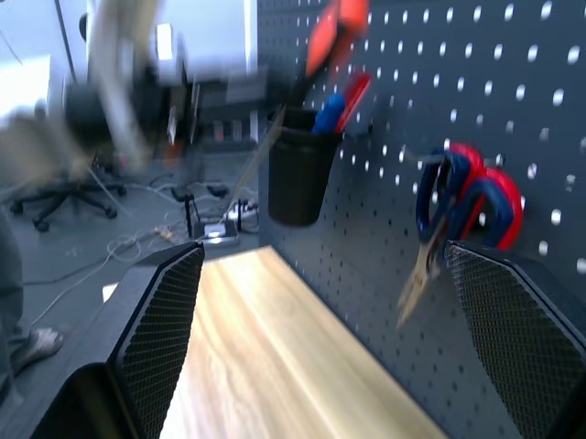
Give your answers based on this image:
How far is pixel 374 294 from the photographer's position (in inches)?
16.38

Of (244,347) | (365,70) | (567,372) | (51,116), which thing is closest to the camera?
(567,372)

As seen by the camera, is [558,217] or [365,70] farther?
[365,70]

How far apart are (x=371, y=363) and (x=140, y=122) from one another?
0.375m

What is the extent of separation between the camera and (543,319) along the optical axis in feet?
0.221

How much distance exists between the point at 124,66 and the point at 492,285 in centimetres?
18.4

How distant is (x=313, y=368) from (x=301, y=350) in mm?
32

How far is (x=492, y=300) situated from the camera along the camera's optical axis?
85 mm

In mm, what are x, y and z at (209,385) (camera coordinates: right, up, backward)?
(-90, -189, -409)

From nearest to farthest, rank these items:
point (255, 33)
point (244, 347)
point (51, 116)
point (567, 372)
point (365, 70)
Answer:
point (567, 372)
point (51, 116)
point (365, 70)
point (244, 347)
point (255, 33)

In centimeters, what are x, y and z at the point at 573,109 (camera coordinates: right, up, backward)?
(16.1, 6.2, -20.2)

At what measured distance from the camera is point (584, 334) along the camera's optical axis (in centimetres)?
6.2

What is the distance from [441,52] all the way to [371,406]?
0.345m

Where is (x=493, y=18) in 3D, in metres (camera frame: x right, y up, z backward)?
(0.133, 0.130, -0.232)

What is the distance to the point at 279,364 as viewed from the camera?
437 millimetres

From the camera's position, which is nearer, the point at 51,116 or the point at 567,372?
the point at 567,372

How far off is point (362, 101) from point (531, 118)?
0.169 m

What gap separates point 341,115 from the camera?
333 mm

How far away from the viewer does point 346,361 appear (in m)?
0.439

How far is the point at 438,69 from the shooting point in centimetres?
27.5

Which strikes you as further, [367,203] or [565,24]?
[367,203]

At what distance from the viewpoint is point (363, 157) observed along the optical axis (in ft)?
1.236

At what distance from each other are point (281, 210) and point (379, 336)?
0.618ft
